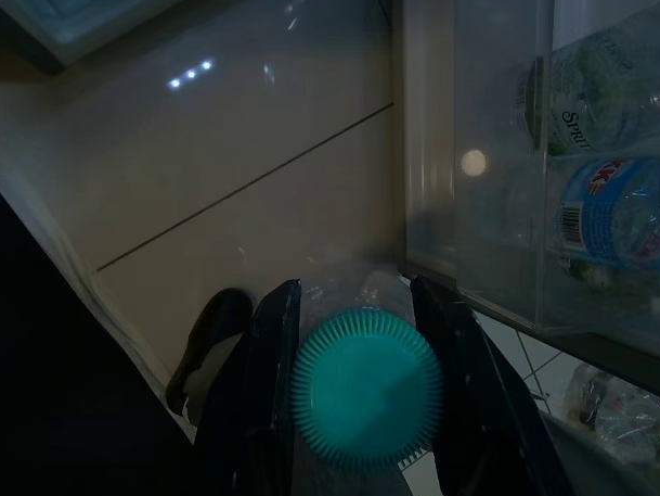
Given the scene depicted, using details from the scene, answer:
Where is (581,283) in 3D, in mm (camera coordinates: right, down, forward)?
(187, 27, 328)

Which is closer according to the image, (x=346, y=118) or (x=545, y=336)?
(x=545, y=336)

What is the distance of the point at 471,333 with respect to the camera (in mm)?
84

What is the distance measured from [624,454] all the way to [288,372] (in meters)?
1.016

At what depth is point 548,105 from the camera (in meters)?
0.287

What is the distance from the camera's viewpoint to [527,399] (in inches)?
2.82

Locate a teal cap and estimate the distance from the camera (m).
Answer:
[366,393], 0.079 m

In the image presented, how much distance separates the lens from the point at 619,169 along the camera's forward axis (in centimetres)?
24.3

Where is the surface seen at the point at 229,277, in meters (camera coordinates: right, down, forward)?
(-0.153, 0.044, 0.668)

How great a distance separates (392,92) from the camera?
2.240 feet

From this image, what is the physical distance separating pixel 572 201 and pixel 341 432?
24.2 centimetres

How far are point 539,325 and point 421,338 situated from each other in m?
0.284

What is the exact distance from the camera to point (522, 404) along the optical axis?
0.071 metres

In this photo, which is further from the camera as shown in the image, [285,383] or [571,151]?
[571,151]

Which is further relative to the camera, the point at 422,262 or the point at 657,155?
the point at 422,262

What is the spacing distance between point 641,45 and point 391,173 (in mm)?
461

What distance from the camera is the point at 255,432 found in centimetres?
6.7

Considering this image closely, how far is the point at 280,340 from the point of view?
0.084 m
